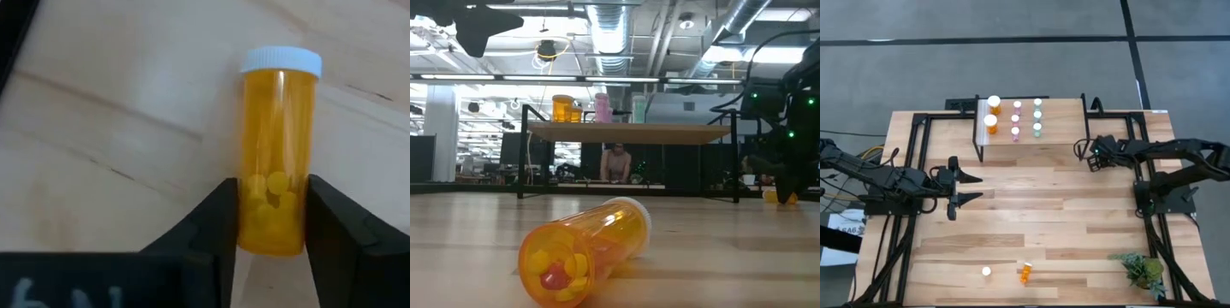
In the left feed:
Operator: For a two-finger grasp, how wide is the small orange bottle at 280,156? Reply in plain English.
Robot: Measured across, the small orange bottle at 280,156 comes to 2.2 centimeters.
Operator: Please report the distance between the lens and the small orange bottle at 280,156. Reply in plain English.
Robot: Along the camera's viewing axis, the small orange bottle at 280,156 is 9.4 centimeters out.
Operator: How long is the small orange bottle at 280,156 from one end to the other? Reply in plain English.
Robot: The longest visible dimension of the small orange bottle at 280,156 is 6.3 centimeters.
